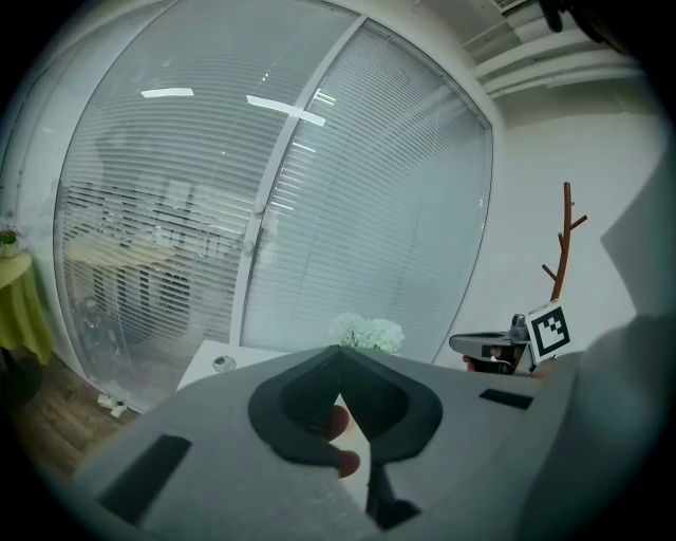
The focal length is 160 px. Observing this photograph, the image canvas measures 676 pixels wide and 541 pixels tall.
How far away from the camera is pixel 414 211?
573mm

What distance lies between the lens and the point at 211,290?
401 mm

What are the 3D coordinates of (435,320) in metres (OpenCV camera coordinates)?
(0.531, 0.288, 0.772)

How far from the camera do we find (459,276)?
0.764 metres

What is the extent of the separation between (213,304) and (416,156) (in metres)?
0.901

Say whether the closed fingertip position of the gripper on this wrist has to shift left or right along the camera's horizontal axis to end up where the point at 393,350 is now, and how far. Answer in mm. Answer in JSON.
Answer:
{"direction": "right", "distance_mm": 85}

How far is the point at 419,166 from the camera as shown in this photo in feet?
1.772

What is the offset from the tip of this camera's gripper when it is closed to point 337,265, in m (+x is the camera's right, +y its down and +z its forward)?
(-0.012, -0.062, 0.410)

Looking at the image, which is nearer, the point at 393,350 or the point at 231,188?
the point at 393,350

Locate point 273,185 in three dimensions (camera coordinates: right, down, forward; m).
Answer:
(-0.182, -0.231, 0.396)

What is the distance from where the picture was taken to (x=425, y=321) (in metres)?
0.740

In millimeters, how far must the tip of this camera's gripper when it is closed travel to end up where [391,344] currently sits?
177

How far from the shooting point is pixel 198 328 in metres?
0.402

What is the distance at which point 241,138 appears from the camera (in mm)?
335

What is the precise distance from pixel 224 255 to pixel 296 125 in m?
0.434

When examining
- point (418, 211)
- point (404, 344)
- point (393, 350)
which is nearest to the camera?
point (393, 350)

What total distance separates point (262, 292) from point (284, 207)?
0.861 feet

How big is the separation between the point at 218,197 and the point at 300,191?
0.771 ft

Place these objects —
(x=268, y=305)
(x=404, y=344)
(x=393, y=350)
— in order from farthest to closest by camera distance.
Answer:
(x=404, y=344) > (x=268, y=305) > (x=393, y=350)

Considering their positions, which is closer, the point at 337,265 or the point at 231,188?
the point at 231,188

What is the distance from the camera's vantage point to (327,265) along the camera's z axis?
510 millimetres

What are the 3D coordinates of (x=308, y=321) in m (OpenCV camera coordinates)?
(-0.103, 0.186, 0.532)

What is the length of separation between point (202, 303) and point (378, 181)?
70.0 cm

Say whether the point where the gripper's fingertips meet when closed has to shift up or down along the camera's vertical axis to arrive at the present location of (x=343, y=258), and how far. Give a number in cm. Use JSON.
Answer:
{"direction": "up", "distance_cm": 8.6}

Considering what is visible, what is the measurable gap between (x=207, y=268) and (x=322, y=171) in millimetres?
447

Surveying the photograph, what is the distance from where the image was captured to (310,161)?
0.419 meters

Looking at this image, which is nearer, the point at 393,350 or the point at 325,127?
the point at 393,350
